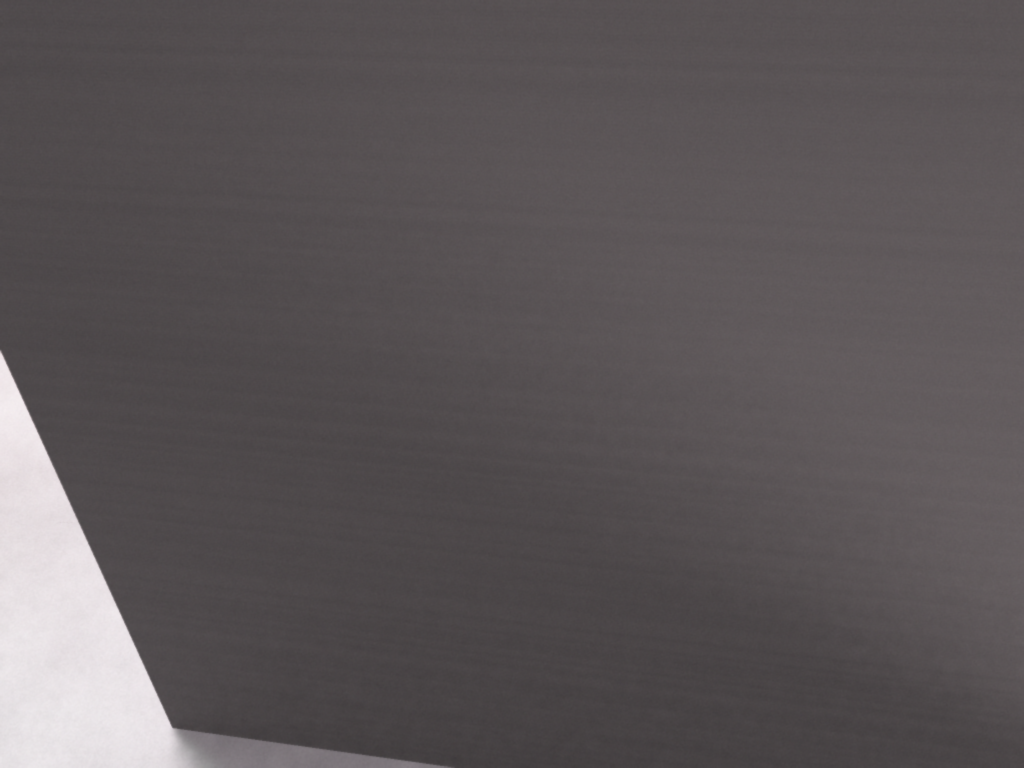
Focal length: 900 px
Question: From where the camera is, is the spot at x=698, y=644 the more distant one compared to the spot at x=428, y=237? Yes or no?
Answer: Yes.

Question: closer to camera: the spot at x=530, y=211 or the spot at x=77, y=319?
Answer: The spot at x=530, y=211.

Question: the camera and the spot at x=317, y=289 less than 60 millimeters apart? Yes or no?
Answer: No.

Question: Estimate the real-world distance between the spot at x=530, y=211 and the spot at x=345, y=297. No need to be exact.
Answer: ~36 millimeters.

